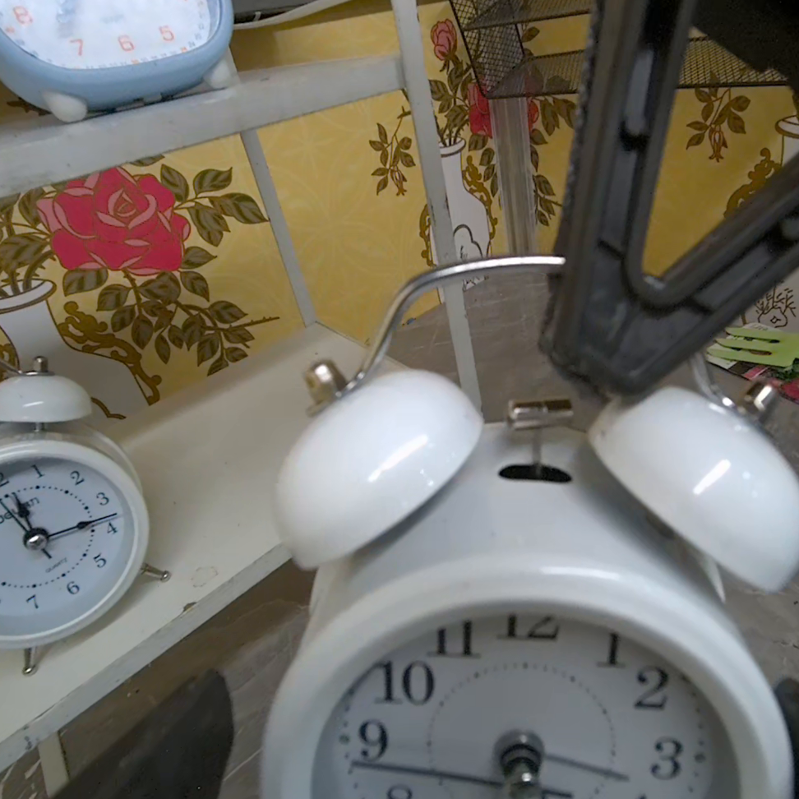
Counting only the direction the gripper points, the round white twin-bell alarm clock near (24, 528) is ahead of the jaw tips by 10 cm.
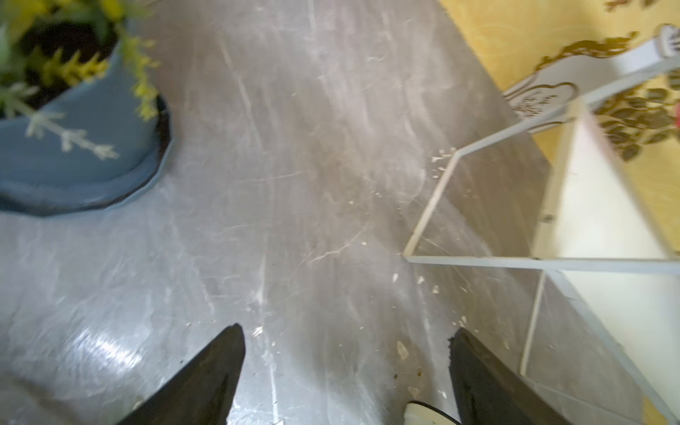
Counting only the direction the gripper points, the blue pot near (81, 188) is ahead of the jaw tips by 11 cm.
